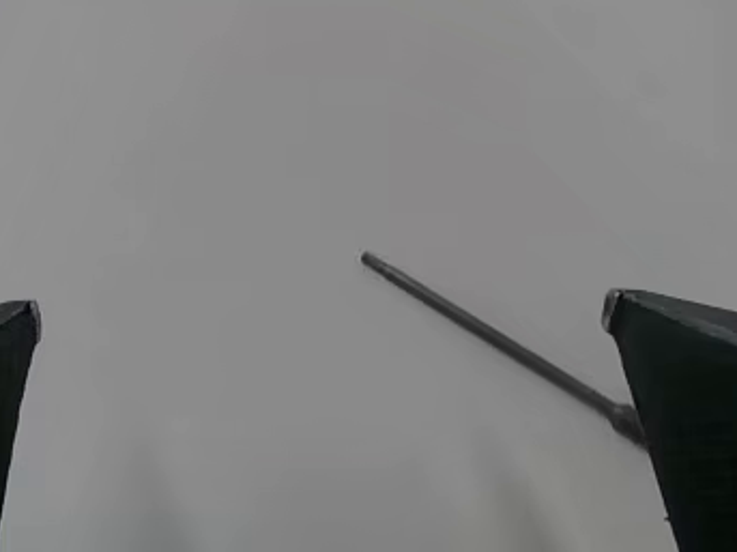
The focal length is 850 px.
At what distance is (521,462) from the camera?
0.201 meters

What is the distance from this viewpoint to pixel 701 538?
87 millimetres

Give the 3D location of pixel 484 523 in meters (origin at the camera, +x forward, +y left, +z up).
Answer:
(0.190, -0.025, -0.054)

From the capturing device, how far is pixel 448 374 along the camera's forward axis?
20.5 cm

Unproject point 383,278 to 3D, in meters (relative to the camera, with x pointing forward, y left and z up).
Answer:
(0.212, -0.003, -0.001)

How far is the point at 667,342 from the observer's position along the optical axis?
9.5 cm

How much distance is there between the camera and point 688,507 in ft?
0.294

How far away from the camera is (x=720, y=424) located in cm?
8.4

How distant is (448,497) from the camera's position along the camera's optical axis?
0.622ft

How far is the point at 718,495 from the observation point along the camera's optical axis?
84 millimetres

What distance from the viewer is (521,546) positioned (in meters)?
0.191
